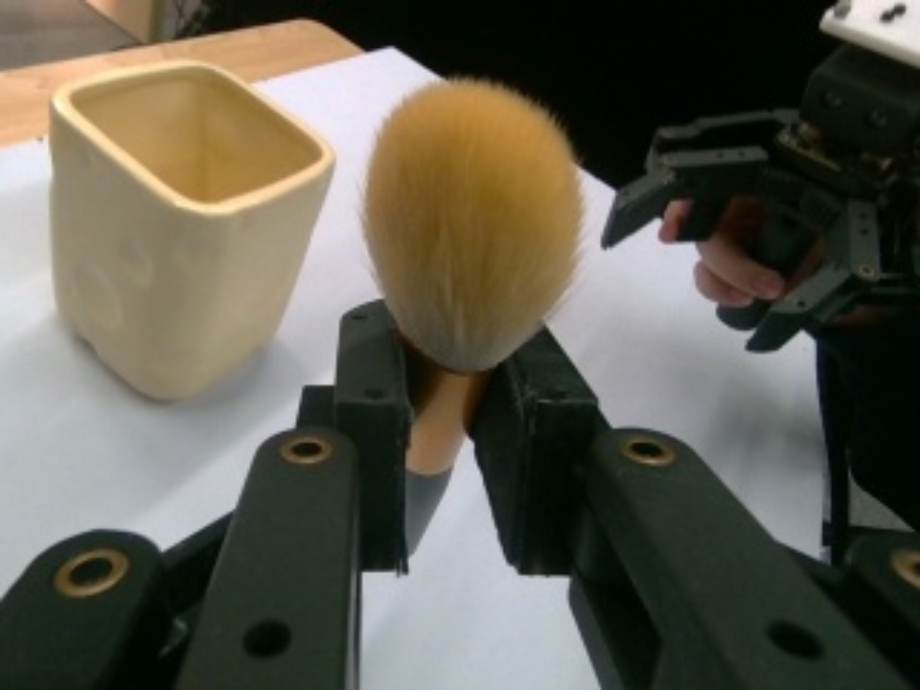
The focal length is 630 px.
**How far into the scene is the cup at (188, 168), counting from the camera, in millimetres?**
Depth: 284 mm.

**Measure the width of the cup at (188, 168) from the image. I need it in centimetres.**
Maybe 9.8 cm.

